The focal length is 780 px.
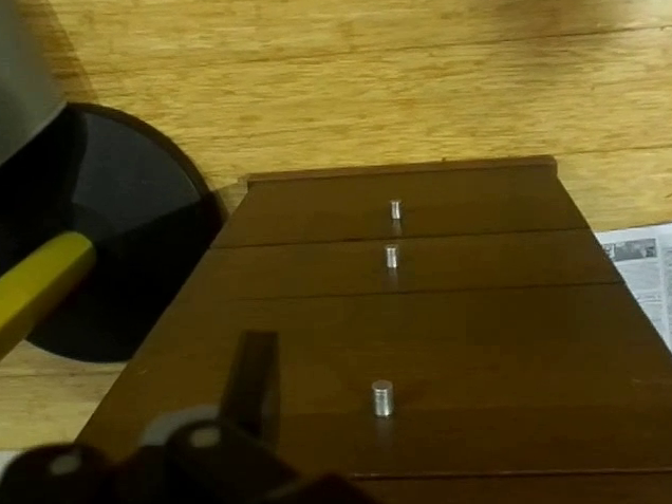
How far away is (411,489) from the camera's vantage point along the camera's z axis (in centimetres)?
37.4

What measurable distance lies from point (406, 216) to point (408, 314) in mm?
231

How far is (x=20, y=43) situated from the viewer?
0.888 meters

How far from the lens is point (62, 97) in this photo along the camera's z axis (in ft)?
3.056

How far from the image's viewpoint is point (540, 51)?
2.943 feet

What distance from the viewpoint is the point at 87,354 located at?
41.33 inches

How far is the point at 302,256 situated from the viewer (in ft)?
2.261

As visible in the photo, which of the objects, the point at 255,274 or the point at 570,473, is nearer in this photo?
the point at 570,473

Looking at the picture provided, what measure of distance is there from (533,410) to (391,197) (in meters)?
0.442

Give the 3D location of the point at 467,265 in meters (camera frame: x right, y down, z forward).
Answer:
(0.108, 0.012, 0.636)

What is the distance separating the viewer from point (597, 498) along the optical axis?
0.358m

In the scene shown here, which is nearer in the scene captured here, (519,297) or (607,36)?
(519,297)

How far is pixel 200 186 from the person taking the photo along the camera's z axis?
3.186 ft

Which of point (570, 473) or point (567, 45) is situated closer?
point (570, 473)

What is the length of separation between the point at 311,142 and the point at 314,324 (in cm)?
44.2

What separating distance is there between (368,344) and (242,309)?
0.393ft

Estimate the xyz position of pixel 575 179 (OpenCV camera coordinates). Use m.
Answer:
(0.291, -0.088, 0.946)
